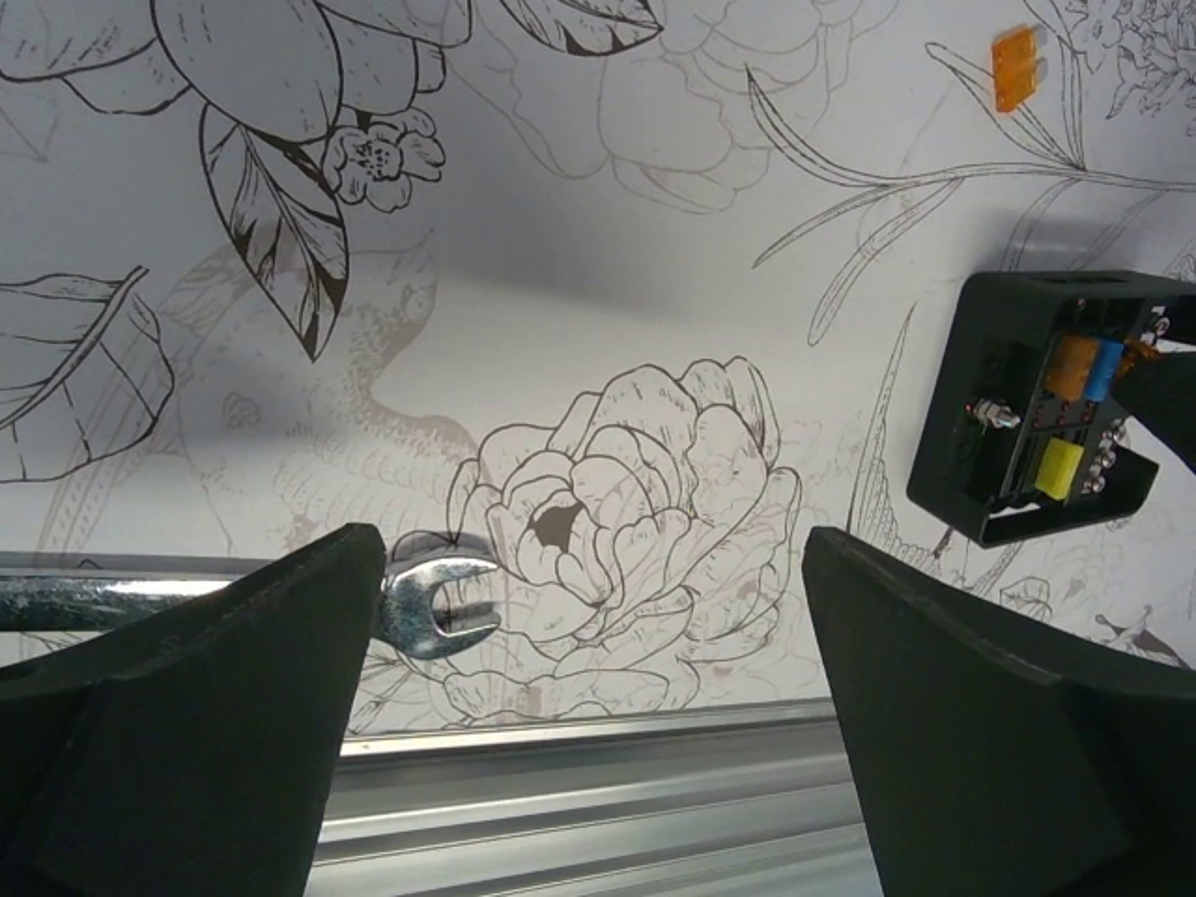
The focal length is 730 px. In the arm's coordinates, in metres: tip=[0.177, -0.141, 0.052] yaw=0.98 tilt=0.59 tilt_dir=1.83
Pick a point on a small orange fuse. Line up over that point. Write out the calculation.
Small orange fuse: at (1015, 51)
Spot straight below the gripper: (498, 446)
Error right in the image ≈ 0.153 m
Error up in the image ≈ 0.094 m
Image right, in the arm's axes = (cos(yaw), sin(yaw)) = (cos(0.98), sin(0.98)) = (0.557, 0.830)
Image up, in the arm's axes = (-sin(yaw), cos(yaw)) = (-0.830, 0.557)
Move = error right × image right + error up × image up = 0.153 × (0.557, 0.830) + 0.094 × (-0.830, 0.557) = (0.007, 0.179) m
Goal = tip + move = (0.177, -0.141) + (0.007, 0.179) = (0.184, 0.038) m
Length of the move = √(0.007² + 0.179²) = 0.179 m
Lined up already (within 0.02 m)? 0.179 ≥ 0.02, so no
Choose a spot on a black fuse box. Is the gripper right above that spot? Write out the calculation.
Black fuse box: at (1023, 458)
Spot straight below the gripper: (498, 446)
Error right in the image ≈ 0.167 m
Error up in the image ≈ -0.024 m
Image right, in the arm's axes = (cos(yaw), sin(yaw)) = (cos(0.98), sin(0.98)) = (0.557, 0.830)
Image up, in the arm's axes = (-sin(yaw), cos(yaw)) = (-0.830, 0.557)
Move = error right × image right + error up × image up = 0.167 × (0.557, 0.830) + (-0.024) × (-0.830, 0.557) = (0.113, 0.125) m
Goal = tip + move = (0.177, -0.141) + (0.113, 0.125) = (0.290, -0.016) m
Length of the move = √(0.113² + 0.125²) = 0.169 m
Lined up (within 0.02 m)? 0.169 ≥ 0.02, so no
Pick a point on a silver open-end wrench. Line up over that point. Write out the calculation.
Silver open-end wrench: at (40, 598)
Spot straight below the gripper: (498, 446)
Error right in the image ≈ -0.105 m
Error up in the image ≈ -0.015 m
Image right, in the arm's axes = (cos(yaw), sin(yaw)) = (cos(0.98), sin(0.98)) = (0.557, 0.830)
Image up, in the arm's axes = (-sin(yaw), cos(yaw)) = (-0.830, 0.557)
Move = error right × image right + error up × image up = -0.105 × (0.557, 0.830) + (-0.015) × (-0.830, 0.557) = (-0.046, -0.096) m
Goal = tip + move = (0.177, -0.141) + (-0.046, -0.096) = (0.131, -0.237) m
Length of the move = √((-0.046)² + (-0.096)²) = 0.106 m
Lined up already (within 0.02 m)? 0.106 ≥ 0.02, so no
